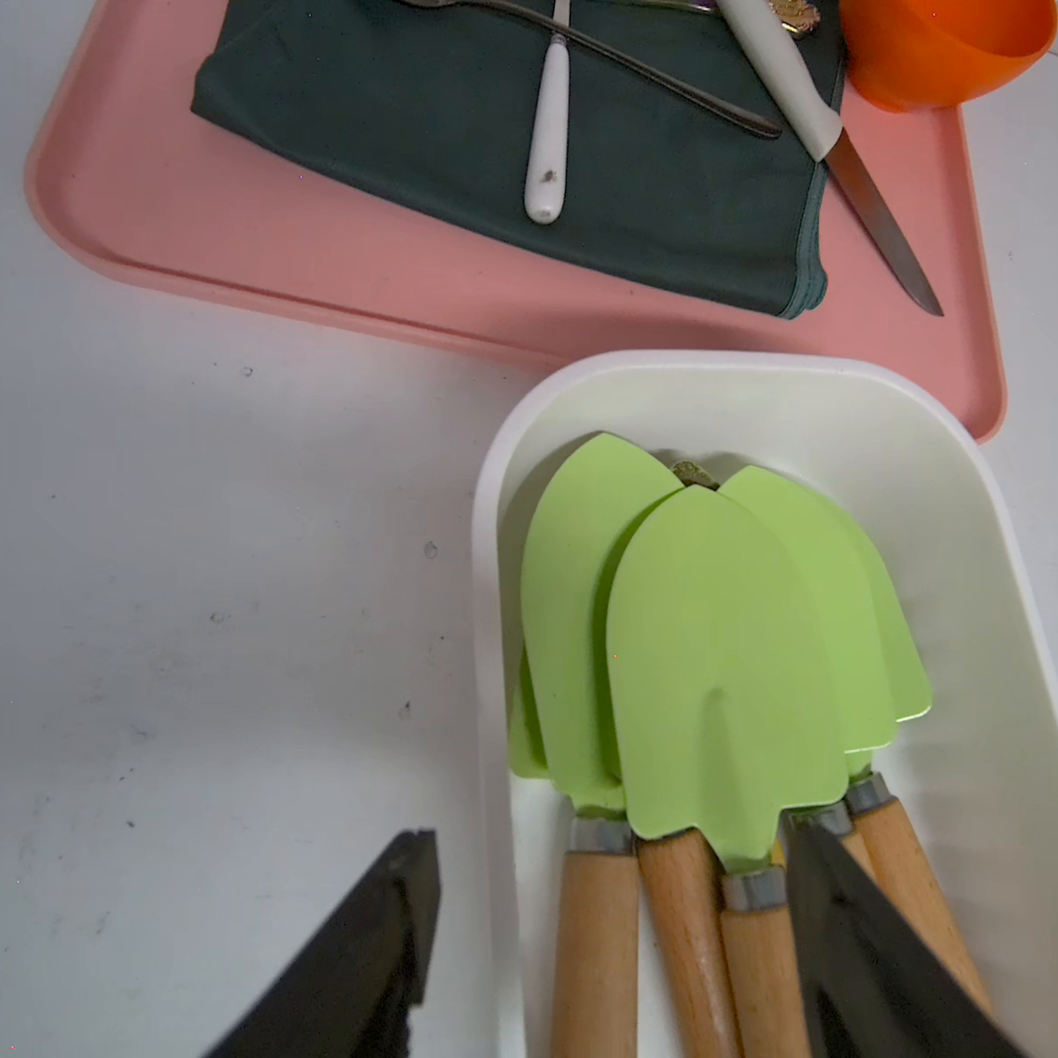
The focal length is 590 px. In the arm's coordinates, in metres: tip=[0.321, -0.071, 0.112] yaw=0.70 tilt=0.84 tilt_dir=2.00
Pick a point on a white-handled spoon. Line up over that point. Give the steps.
White-handled spoon: at (547, 137)
Where the gripper would land: (525, 795)
Error right in the picture ≈ -0.005 m (measured in the arm's xy plane; from this camera angle, the point appears right of the landing spot)
Error up in the picture ≈ 0.230 m
Picture right, in the arm's axes = (cos(yaw), sin(yaw)) = (cos(0.70), sin(0.70)) = (0.765, 0.644)
Picture up, in the arm's axes = (-sin(yaw), cos(yaw)) = (-0.644, 0.765)
Move = error right × picture right + error up × picture up = -0.005 × (0.765, 0.644) + 0.230 × (-0.644, 0.765) = (-0.152, 0.173) m
Target = tip + move = (0.321, -0.071) + (-0.152, 0.173) = (0.169, 0.102) m
Length of the move = √((-0.152)² + 0.173²) = 0.230 m
Lined up to begin with (within 0.02 m)? 0.230 ≥ 0.02, so no
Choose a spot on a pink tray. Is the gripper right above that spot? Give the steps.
Pink tray: at (330, 277)
Where the gripper would land: (525, 795)
Error right in the picture ≈ -0.078 m
Error up in the picture ≈ 0.161 m
Picture right, in the arm's axes = (cos(yaw), sin(yaw)) = (cos(0.70), sin(0.70)) = (0.765, 0.644)
Picture up, in the arm's axes = (-sin(yaw), cos(yaw)) = (-0.644, 0.765)
Move = error right × picture right + error up × picture up = -0.078 × (0.765, 0.644) + 0.161 × (-0.644, 0.765) = (-0.163, 0.073) m
Target = tip + move = (0.321, -0.071) + (-0.163, 0.073) = (0.158, 0.002) m
Length of the move = √((-0.163)² + 0.073²) = 0.179 m
Lined up (within 0.02 m)? 0.179 ≥ 0.02, so no
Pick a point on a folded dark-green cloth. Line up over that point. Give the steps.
Folded dark-green cloth: at (420, 137)
Where the gripper would land: (525, 795)
Error right in the picture ≈ -0.054 m
Error up in the picture ≈ 0.223 m
Picture right, in the arm's axes = (cos(yaw), sin(yaw)) = (cos(0.70), sin(0.70)) = (0.765, 0.644)
Picture up, in the arm's axes = (-sin(yaw), cos(yaw)) = (-0.644, 0.765)
Move = error right × picture right + error up × picture up = -0.054 × (0.765, 0.644) + 0.223 × (-0.644, 0.765) = (-0.185, 0.136) m
Target = tip + move = (0.321, -0.071) + (-0.185, 0.136) = (0.136, 0.065) m
Length of the move = √((-0.185)² + 0.136²) = 0.230 m
Lined up to begin with (within 0.02 m)? 0.230 ≥ 0.02, so no
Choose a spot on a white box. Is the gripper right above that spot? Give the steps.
White box: at (1016, 641)
Where the gripper would land: (525, 795)
Error right in the picture ≈ 0.134 m
Error up in the picture ≈ 0.041 m
Picture right, in the arm's axes = (cos(yaw), sin(yaw)) = (cos(0.70), sin(0.70)) = (0.765, 0.644)
Picture up, in the arm's axes = (-sin(yaw), cos(yaw)) = (-0.644, 0.765)
Move = error right × picture right + error up × picture up = 0.134 × (0.765, 0.644) + 0.041 × (-0.644, 0.765) = (0.076, 0.118) m
Target = tip + move = (0.321, -0.071) + (0.076, 0.118) = (0.397, 0.047) m
Length of the move = √(0.076² + 0.118²) = 0.140 m
Lined up (within 0.02 m)? 0.140 ≥ 0.02, so no
